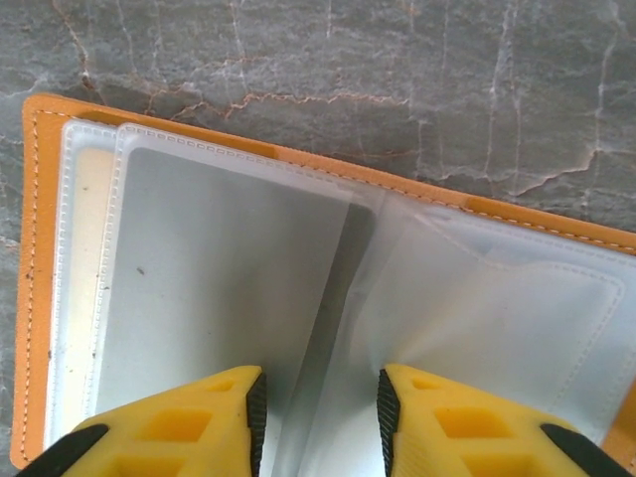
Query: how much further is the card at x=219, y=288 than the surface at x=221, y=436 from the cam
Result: Measured from the camera, the card at x=219, y=288 sits behind the surface at x=221, y=436 by 34 mm.
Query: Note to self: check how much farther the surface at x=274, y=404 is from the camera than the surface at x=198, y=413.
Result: Compared with the surface at x=198, y=413, the surface at x=274, y=404 is farther from the lens by 30 mm.
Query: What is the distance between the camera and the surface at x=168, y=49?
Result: The surface at x=168, y=49 lies at roughly 89 mm from the camera.
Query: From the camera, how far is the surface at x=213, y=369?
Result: Along the camera's viewing axis, the surface at x=213, y=369 is 99 mm out.
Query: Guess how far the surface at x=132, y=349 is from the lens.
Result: The distance between the lens and the surface at x=132, y=349 is 100 mm.
